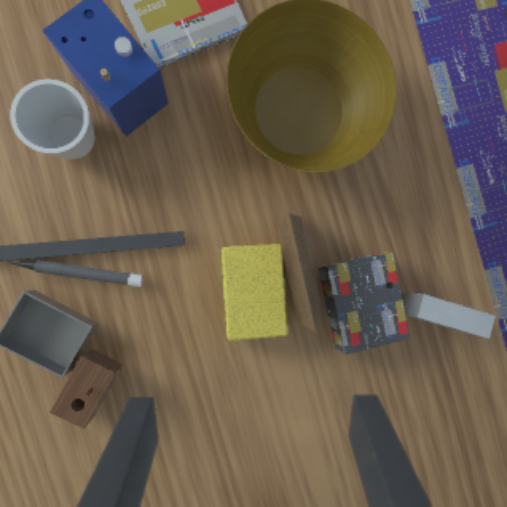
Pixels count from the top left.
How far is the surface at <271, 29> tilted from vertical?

27°

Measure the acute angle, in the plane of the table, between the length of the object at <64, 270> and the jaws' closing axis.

9°

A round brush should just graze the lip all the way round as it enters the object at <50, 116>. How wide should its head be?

6 centimetres

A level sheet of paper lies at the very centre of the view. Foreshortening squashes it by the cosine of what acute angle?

7°

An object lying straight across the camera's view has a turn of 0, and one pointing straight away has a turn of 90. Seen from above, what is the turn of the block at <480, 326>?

16°

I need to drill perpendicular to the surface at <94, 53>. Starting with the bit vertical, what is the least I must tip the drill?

0°

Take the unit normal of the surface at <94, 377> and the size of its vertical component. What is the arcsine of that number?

90°

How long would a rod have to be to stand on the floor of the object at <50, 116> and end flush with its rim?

6 centimetres

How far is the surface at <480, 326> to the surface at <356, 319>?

14 centimetres

